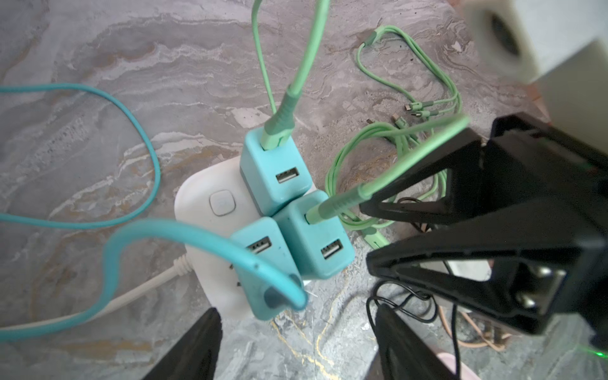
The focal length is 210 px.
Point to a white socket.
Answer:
(211,193)

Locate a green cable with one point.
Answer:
(338,203)

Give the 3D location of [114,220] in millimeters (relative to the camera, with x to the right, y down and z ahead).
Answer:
(-128, 17, 148)

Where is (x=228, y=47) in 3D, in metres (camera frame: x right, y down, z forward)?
(-0.069, -0.135, 0.210)

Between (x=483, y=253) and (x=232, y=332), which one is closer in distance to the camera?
(x=483, y=253)

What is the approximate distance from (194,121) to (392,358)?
0.648 feet

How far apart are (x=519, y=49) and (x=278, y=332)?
19.0 cm

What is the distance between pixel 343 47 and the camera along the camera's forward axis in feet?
0.85

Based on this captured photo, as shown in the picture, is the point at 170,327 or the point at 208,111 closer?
the point at 170,327

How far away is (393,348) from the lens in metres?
0.08

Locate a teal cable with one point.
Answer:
[263,263]

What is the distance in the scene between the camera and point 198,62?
0.20m

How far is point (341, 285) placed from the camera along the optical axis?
18.6 centimetres

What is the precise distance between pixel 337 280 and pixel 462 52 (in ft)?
1.29

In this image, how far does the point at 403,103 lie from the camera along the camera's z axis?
26.7 centimetres

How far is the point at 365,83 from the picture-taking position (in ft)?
0.84

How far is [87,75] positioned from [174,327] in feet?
0.62

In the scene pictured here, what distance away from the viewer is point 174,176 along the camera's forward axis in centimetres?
16.7

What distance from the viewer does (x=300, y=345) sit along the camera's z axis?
16.4 cm

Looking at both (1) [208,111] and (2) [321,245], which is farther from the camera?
(1) [208,111]
